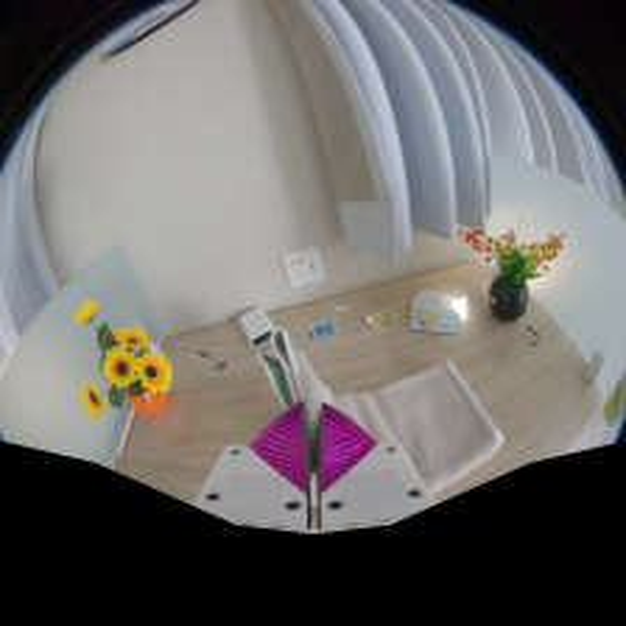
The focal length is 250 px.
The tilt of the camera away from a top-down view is 55 degrees.
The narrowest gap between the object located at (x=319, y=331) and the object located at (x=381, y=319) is 63 millimeters.
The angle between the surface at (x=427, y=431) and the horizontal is 3 degrees.
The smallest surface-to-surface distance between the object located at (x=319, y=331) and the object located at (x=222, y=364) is 183 millimeters.
